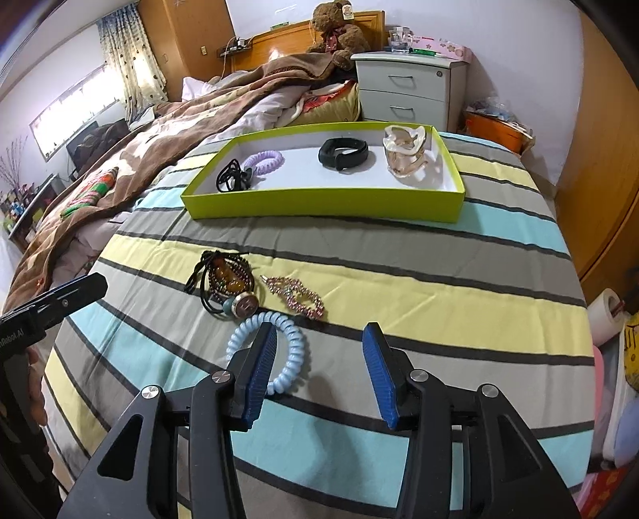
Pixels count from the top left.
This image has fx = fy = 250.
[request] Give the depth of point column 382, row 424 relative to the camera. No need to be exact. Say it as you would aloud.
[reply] eleven centimetres
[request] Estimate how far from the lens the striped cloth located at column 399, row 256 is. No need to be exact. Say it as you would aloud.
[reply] eighteen centimetres
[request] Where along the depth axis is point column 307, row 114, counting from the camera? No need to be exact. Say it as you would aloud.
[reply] seventy-nine centimetres
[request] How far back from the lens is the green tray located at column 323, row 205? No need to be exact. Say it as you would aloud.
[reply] twenty-one centimetres
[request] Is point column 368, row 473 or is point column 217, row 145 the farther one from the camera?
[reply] point column 217, row 145
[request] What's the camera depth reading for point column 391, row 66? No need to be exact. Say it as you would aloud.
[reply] sixty-six centimetres
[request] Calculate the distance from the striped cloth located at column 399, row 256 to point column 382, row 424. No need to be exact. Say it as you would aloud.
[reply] twelve centimetres
